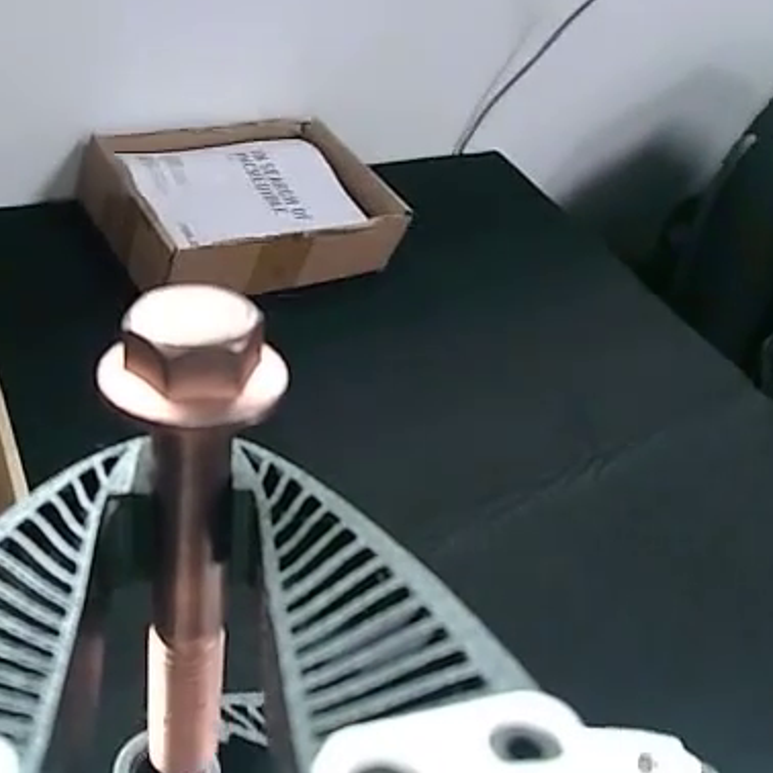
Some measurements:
How far away from the viewer does the copper hex-head bolt at (x=193, y=373) sit? -> 108 mm.
What's the physical length of the cardboard box at (x=311, y=256)? -> 218 mm.
